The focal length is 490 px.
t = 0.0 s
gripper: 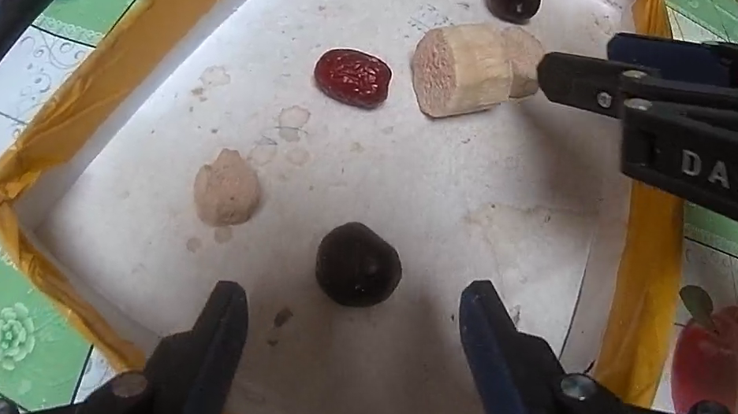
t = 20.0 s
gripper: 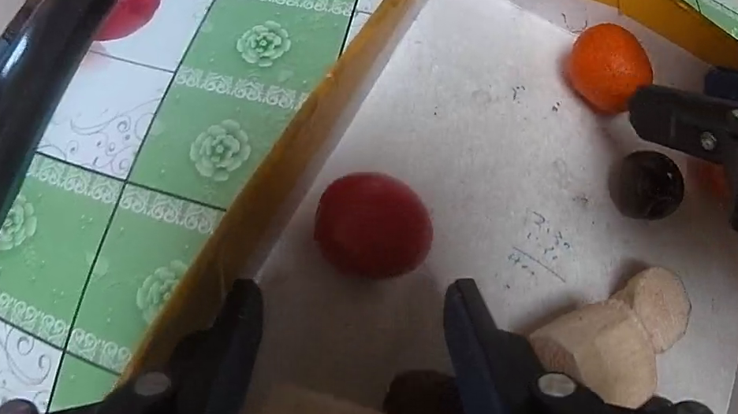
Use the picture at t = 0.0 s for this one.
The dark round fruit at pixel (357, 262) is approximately 27 millimetres in width.
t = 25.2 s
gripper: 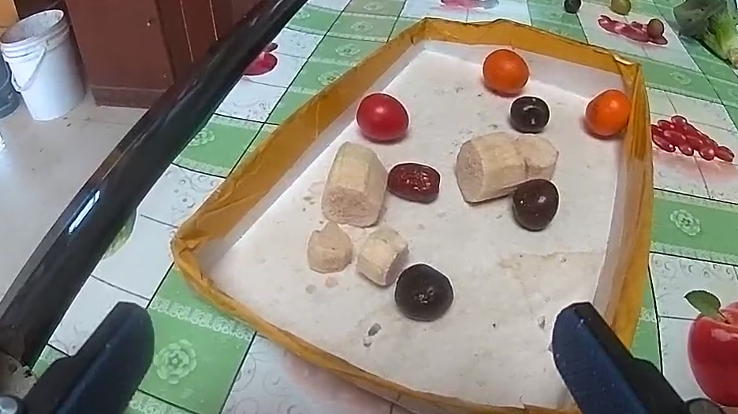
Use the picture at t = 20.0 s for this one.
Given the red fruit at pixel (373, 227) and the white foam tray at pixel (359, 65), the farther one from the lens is the white foam tray.
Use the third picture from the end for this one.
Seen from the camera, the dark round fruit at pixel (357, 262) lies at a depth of 137 millimetres.
